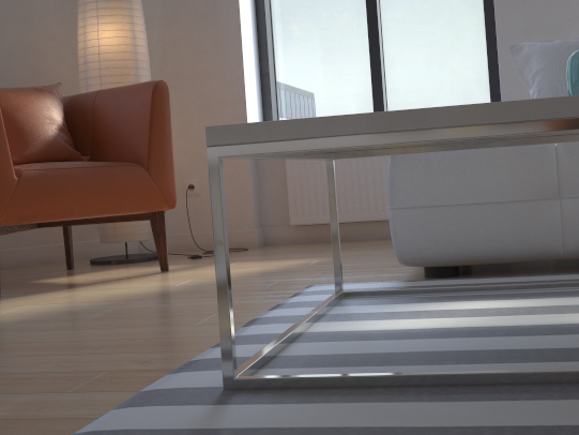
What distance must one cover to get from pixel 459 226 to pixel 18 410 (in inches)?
65.6

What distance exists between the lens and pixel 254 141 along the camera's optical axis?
1538 millimetres

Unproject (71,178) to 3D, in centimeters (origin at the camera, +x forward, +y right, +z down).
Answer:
(357, -82, -15)

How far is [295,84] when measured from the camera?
5349 millimetres

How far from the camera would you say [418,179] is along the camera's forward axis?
294cm

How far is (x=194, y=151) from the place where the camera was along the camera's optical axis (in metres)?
5.02

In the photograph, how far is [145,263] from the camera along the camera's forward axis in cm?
449

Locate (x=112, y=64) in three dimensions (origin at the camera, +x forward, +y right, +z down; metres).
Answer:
(4.49, -0.84, -0.73)

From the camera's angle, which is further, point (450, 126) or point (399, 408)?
point (450, 126)

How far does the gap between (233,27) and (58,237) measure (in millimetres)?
1415

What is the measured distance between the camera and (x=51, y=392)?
1.71m

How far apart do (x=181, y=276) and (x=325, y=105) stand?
195 cm

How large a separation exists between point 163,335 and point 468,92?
3287 millimetres

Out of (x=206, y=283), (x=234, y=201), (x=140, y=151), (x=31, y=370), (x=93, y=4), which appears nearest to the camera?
(x=31, y=370)

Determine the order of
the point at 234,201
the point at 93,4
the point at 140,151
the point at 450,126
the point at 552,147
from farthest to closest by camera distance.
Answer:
1. the point at 234,201
2. the point at 93,4
3. the point at 140,151
4. the point at 552,147
5. the point at 450,126

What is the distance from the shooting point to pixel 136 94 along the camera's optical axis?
12.8ft

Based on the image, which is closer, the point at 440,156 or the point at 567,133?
the point at 567,133

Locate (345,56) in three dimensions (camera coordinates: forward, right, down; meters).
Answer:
(5.28, 0.31, -0.90)

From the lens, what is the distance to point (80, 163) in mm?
3676

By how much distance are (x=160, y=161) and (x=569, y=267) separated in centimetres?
168

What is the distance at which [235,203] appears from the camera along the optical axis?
4980 millimetres

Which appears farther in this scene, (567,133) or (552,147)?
(552,147)

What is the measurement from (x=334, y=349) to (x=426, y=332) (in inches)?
9.1
